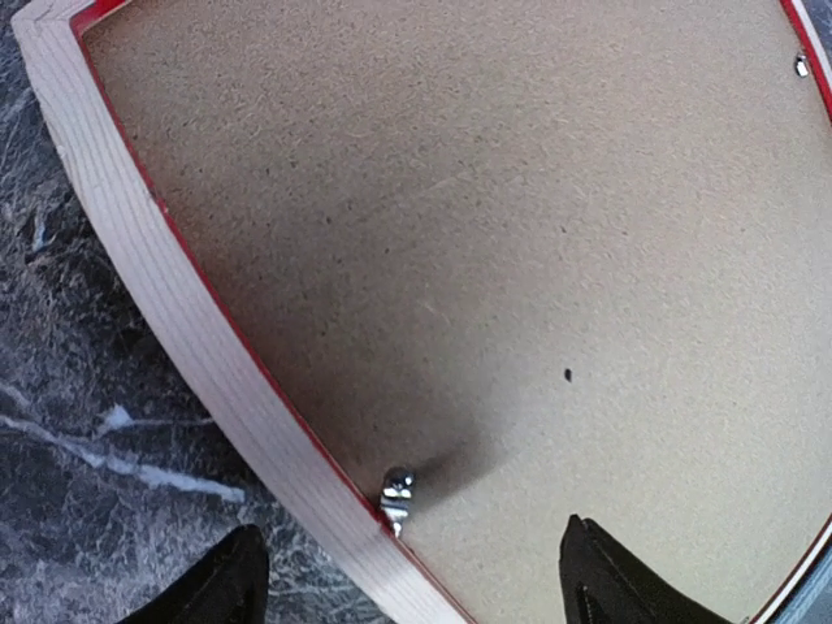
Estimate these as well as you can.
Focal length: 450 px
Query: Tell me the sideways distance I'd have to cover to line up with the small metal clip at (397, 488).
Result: left 0.005 metres
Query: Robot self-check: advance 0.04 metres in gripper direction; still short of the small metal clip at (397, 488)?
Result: no
